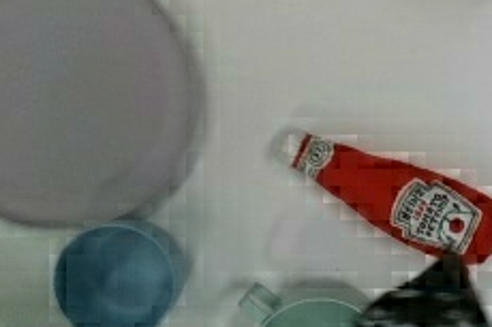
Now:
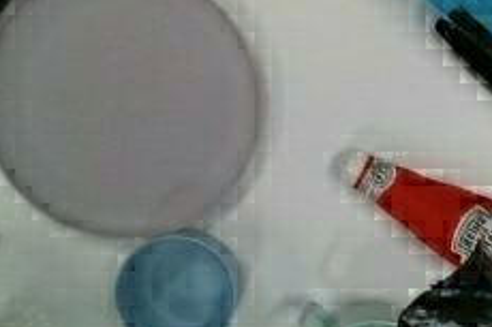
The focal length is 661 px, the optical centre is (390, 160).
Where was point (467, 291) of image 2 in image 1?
on the gripper
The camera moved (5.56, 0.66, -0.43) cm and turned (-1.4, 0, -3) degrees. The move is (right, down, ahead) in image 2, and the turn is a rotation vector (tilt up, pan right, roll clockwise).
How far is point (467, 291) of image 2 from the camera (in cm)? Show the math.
Same point in image 1: it moves with the camera, so can't triangulate
Depth by eye ≈ 13.8 cm
